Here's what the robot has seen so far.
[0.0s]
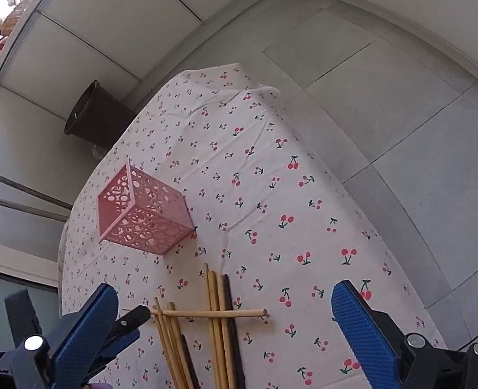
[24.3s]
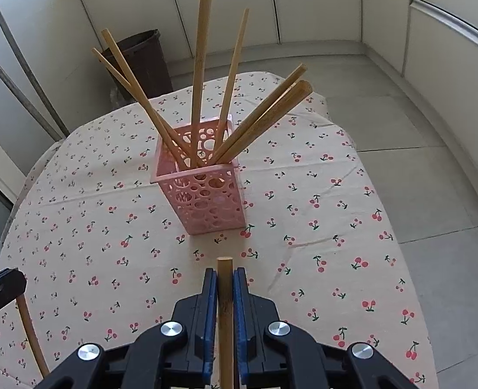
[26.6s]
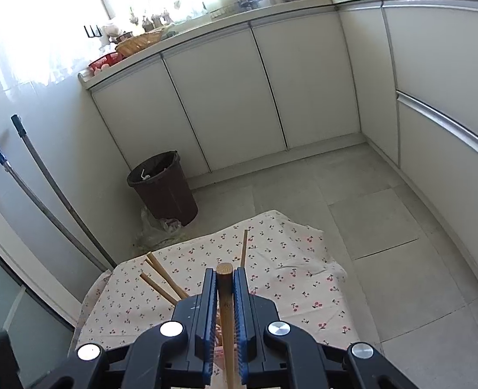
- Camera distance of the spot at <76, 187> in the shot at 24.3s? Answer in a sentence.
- The camera is separated from the spot at <76, 187> in the shot at 24.3s by 15.6 inches.
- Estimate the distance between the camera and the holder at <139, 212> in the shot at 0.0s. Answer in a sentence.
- The holder at <139, 212> in the shot at 0.0s lies at roughly 10.8 inches from the camera.
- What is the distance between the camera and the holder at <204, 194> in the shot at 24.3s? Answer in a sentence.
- The holder at <204, 194> in the shot at 24.3s has a depth from the camera of 9.6 inches.
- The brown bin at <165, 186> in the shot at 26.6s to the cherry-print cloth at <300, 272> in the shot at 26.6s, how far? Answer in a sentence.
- The distance from the brown bin at <165, 186> in the shot at 26.6s to the cherry-print cloth at <300, 272> in the shot at 26.6s is 28.9 inches.
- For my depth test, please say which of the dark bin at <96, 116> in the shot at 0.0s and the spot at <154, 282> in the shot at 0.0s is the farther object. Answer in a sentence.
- Of the dark bin at <96, 116> in the shot at 0.0s and the spot at <154, 282> in the shot at 0.0s, the one sitting further away is the dark bin at <96, 116> in the shot at 0.0s.
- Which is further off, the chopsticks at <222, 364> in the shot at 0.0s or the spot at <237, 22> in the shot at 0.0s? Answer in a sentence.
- When the chopsticks at <222, 364> in the shot at 0.0s and the spot at <237, 22> in the shot at 0.0s are compared by camera distance, the farther is the spot at <237, 22> in the shot at 0.0s.
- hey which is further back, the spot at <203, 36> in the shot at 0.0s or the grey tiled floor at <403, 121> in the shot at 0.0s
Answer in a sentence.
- Checking the spot at <203, 36> in the shot at 0.0s against the grey tiled floor at <403, 121> in the shot at 0.0s, the farther from the camera turns out to be the spot at <203, 36> in the shot at 0.0s.
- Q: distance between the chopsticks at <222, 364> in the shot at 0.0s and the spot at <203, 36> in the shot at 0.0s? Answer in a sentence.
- Measured point to point, the chopsticks at <222, 364> in the shot at 0.0s and the spot at <203, 36> in the shot at 0.0s are 49.5 inches apart.
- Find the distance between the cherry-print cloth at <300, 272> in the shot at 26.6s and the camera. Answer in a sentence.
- Looking through the camera, the cherry-print cloth at <300, 272> in the shot at 26.6s is about 19.9 inches away.
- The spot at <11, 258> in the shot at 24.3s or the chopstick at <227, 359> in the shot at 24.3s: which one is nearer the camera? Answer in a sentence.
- Checking the spot at <11, 258> in the shot at 24.3s against the chopstick at <227, 359> in the shot at 24.3s, the one with less depth is the chopstick at <227, 359> in the shot at 24.3s.
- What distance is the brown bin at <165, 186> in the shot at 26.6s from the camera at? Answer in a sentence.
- The z-distance from the camera to the brown bin at <165, 186> in the shot at 26.6s is 42.3 inches.
